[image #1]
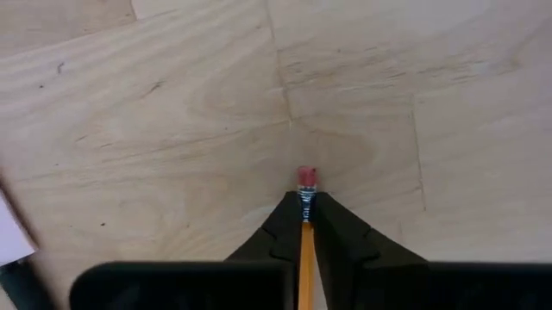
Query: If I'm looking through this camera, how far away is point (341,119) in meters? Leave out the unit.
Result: 0.099
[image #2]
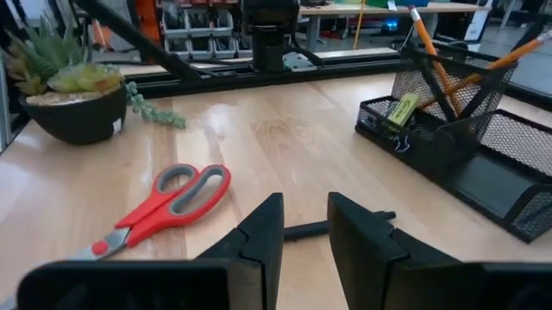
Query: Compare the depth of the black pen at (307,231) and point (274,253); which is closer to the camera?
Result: point (274,253)
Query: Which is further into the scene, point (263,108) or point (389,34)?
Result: point (389,34)
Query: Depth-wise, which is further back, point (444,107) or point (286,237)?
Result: point (444,107)
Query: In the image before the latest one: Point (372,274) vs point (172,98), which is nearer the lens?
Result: point (372,274)
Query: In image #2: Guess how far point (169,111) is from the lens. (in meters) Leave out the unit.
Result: 0.371
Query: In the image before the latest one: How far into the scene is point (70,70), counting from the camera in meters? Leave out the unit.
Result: 0.101
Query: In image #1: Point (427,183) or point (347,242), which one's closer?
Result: point (347,242)
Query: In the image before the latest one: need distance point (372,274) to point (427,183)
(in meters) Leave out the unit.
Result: 0.065
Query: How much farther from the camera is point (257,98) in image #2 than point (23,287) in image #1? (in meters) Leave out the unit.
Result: 0.324
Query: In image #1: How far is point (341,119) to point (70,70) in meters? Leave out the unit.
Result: 0.101
